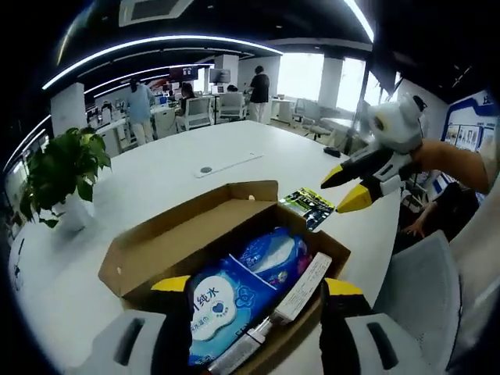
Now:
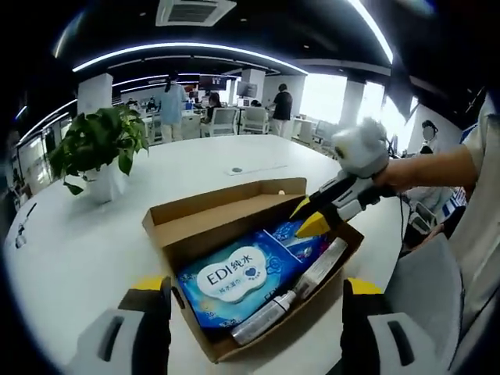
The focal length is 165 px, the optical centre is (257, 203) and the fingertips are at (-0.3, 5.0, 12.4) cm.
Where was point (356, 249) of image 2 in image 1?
[342, 266]
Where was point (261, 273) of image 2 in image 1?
[229, 308]
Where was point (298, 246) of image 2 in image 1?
[271, 271]
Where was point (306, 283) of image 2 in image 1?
[280, 317]
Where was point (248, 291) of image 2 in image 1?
[217, 328]
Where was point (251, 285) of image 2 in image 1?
[220, 322]
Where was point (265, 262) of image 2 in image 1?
[233, 294]
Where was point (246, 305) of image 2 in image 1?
[218, 342]
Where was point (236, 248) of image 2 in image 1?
[200, 279]
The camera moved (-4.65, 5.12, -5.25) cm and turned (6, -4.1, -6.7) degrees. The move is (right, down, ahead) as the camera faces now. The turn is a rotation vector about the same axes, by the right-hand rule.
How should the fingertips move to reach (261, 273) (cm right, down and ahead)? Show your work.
Same point in image 1: (229, 308)
Lens distortion: too large to triangulate
Depth by eye ≈ 22.4 cm
Right of the camera ≈ 0.6 cm
Down from the camera ≈ 10.0 cm
From the fingertips = (right, down, depth) − fingertips = (0.6, 10.0, 22.4) − (-0.3, 5.0, 12.4) = (0.9, 5.0, 10.0) cm
Between the fingers? no
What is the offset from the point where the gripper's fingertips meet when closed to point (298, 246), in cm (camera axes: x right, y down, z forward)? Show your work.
Same point in image 1: (271, 271)
Lens distortion: small
Without the rotation = (271, 271) rotated by (-6, 4.1, 6.7) degrees = (274, 295)
Parallax in y = 295 − 246 = 49 px
Pixels from centre = 295 − 203 = 92 px
Depth = (focal length × move down − pixels from centre × move ahead) / parallax = (165 × 5.12 − 92 × (-5.25)) / 49 = (844.8 − (-483)) / 49 = 1327.8 / 49 = 27.1 cm
Right of the camera ≈ 7.0 cm
Down from the camera ≈ 7.3 cm
From the fingertips = (right, down, depth) − fingertips = (7.0, 7.3, 27.1) − (-0.3, 5.0, 12.4) = (7.3, 2.3, 14.7) cm
Between the fingers? no
